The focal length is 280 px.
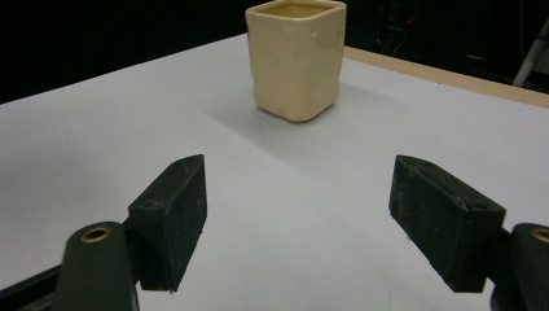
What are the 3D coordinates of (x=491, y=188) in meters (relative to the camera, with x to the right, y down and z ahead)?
(0.171, 0.026, 0.220)

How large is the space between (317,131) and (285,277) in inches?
6.45

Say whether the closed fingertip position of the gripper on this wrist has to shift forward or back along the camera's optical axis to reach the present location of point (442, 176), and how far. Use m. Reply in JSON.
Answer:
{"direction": "back", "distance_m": 0.031}

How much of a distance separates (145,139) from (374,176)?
0.773ft

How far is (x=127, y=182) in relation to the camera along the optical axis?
0.25 meters

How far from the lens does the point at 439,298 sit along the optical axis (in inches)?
6.19

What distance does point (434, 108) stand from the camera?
12.63 inches

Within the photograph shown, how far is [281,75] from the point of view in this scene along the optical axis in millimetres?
277

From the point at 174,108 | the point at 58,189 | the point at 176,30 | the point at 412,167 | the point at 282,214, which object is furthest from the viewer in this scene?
the point at 176,30

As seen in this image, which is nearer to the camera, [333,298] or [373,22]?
[333,298]

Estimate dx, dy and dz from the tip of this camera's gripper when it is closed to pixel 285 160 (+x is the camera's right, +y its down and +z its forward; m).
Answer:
(0.002, -0.002, 0.151)

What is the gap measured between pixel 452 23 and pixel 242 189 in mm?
1800

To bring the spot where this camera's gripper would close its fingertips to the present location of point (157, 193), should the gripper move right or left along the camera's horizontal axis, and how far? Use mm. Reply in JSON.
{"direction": "left", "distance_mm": 38}

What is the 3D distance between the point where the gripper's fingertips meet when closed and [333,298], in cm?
9.3

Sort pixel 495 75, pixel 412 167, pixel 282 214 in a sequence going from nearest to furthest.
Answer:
pixel 412 167 < pixel 282 214 < pixel 495 75

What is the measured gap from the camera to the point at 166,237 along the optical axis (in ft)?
0.22

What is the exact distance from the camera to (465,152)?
0.26 meters

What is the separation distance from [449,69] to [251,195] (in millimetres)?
1810

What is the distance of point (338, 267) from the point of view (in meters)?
0.18

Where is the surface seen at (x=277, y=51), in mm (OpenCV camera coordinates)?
(4, -98, 264)

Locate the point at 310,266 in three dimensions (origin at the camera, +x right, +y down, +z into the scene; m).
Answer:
(0.023, 0.070, 0.177)

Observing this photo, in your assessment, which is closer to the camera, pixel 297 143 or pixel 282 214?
pixel 282 214

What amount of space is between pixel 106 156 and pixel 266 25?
0.20 metres

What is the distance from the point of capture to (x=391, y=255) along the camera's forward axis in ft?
0.59

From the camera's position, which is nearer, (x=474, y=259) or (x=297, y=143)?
(x=474, y=259)

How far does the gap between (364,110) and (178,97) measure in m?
0.24

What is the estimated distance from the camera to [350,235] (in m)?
0.19
